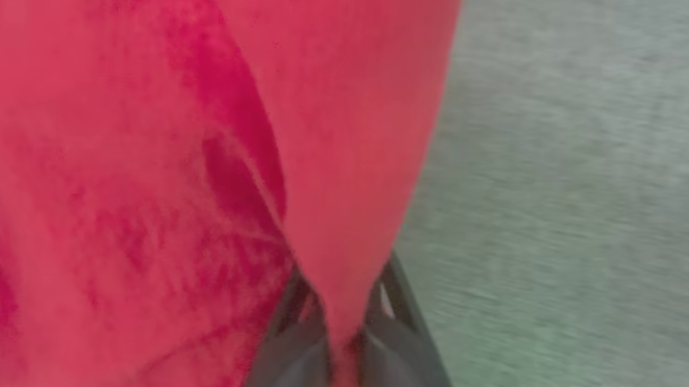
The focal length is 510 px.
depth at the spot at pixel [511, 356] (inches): 6
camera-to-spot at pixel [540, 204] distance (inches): 5
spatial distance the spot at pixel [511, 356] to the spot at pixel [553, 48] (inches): 3
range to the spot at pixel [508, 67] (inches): 5
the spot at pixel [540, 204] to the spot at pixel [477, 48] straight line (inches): 2
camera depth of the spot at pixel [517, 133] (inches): 5
